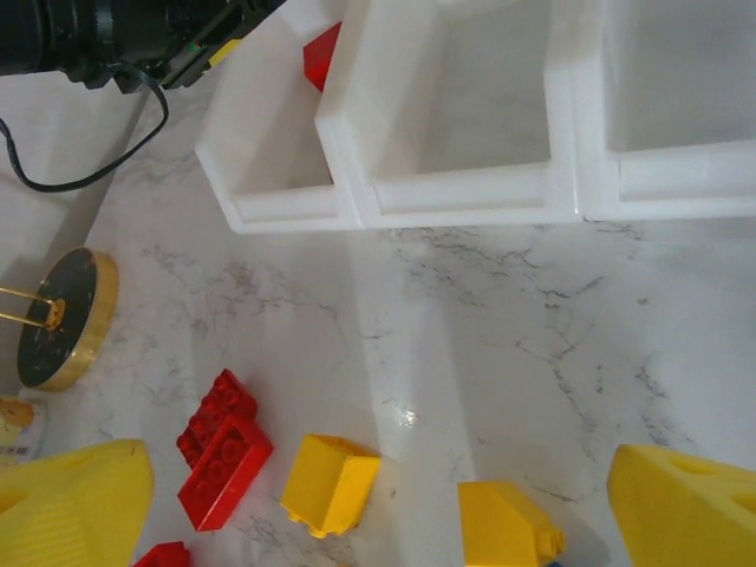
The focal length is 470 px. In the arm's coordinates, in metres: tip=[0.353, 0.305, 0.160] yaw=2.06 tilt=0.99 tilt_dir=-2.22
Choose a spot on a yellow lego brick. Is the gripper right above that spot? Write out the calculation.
Yellow lego brick: at (508, 532)
Spot straight below the gripper: (557, 486)
Gap right in the image ≈ -0.014 m
Gap up in the image ≈ -0.018 m
Image right, in the arm's axes = (cos(yaw), sin(yaw)) = (cos(2.06), sin(2.06)) = (-0.470, 0.883)
Image up, in the arm's axes = (-sin(yaw), cos(yaw)) = (-0.883, -0.470)
Move = gap right × image right + gap up × image up = -0.014 × (-0.470, 0.883) + (-0.018) × (-0.883, -0.470) = (0.022, -0.004) m
New position = tip + move = (0.353, 0.305) + (0.022, -0.004) = (0.375, 0.301) m
Distance to move = √(0.022² + (-0.004)²) = 0.022 m
Lined up (within 0.02 m)? 0.022 ≥ 0.02, so no
